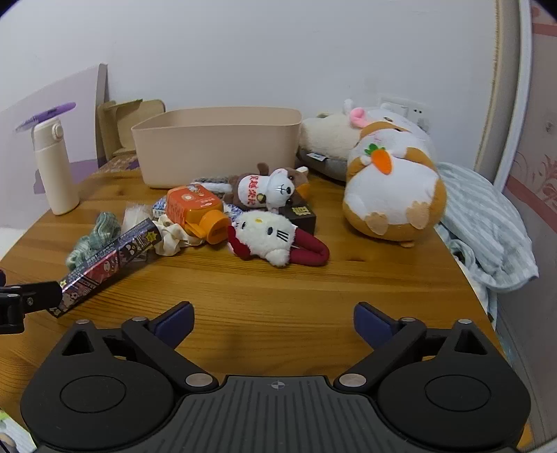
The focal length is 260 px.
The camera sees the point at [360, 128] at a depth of 39.5 cm.
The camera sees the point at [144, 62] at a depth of 53.0 cm.
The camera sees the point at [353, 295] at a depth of 26.0 cm.
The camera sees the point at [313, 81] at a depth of 57.7 cm.
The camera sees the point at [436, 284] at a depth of 27.2 cm.
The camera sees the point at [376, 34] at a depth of 47.5 cm.
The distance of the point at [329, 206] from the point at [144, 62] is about 65.6 cm.
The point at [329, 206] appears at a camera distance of 40.8 cm.
